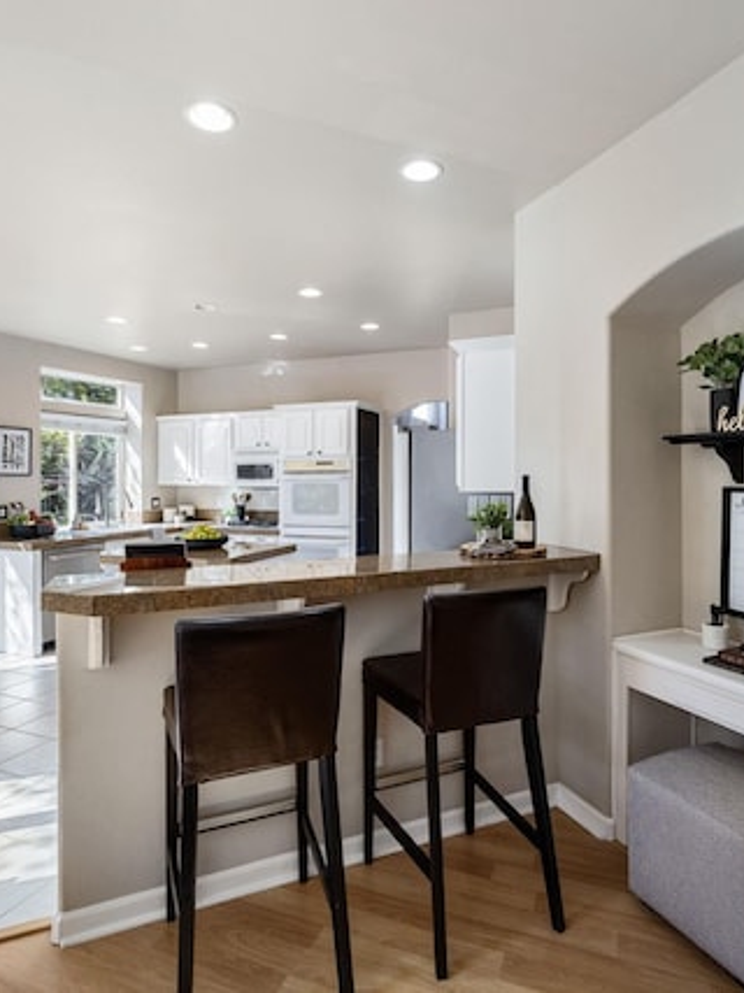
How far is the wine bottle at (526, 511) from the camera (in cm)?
254.8
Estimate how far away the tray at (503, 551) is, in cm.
237.9
